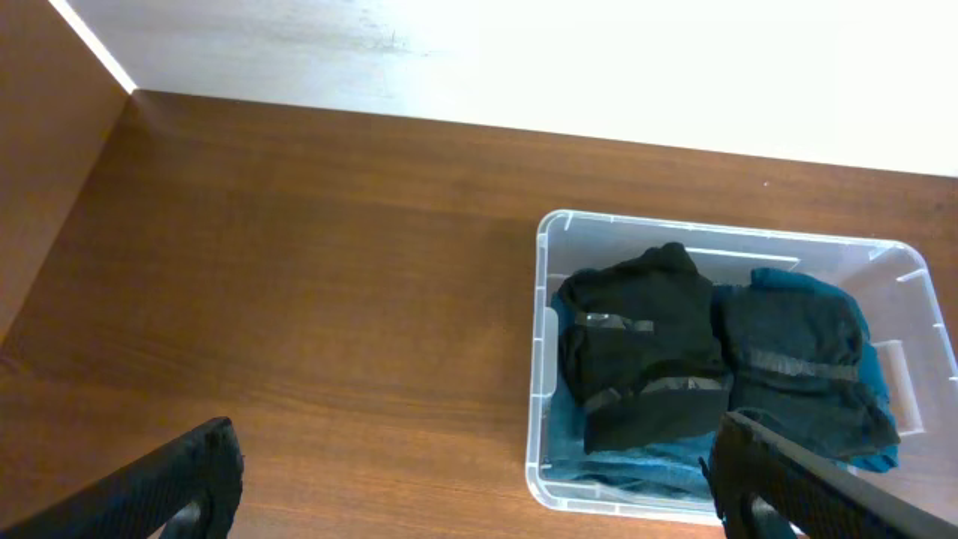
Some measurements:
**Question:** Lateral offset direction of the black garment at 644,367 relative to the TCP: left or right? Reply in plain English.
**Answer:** From the hand's current position, the black garment at 644,367 is to the right.

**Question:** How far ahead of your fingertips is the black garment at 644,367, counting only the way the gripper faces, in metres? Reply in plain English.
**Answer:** Projected onto the approach axis, the distance from the fingertips to the black garment at 644,367 comes to 0.291 metres.

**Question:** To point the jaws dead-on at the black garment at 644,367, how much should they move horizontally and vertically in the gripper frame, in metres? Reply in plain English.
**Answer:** The alignment correction needed for the black garment at 644,367 in the gripper's frame is 0.149 metres right and 0.204 metres down.

